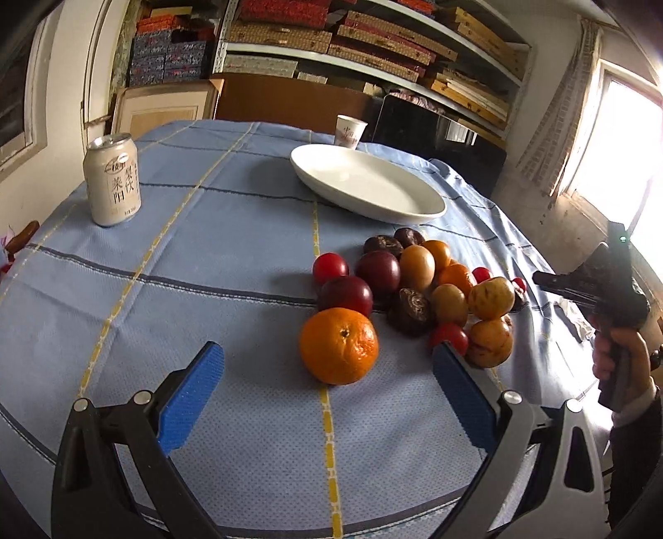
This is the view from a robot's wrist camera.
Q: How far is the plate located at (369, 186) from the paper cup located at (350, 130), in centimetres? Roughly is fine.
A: My estimate is 21 centimetres.
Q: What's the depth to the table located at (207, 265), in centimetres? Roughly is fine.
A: Maybe 20 centimetres.
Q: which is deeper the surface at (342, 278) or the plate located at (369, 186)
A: The plate located at (369, 186) is more distant.
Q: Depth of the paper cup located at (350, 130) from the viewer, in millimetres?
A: That's 518 millimetres.
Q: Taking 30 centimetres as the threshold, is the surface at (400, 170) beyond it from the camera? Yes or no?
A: yes
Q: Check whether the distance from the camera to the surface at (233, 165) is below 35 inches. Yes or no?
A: yes
